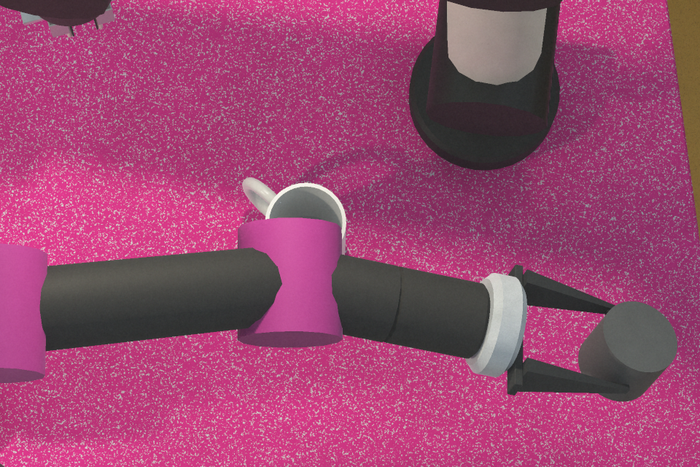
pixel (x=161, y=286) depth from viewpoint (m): 1.38
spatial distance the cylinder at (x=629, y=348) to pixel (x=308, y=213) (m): 0.43
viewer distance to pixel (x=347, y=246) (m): 1.85
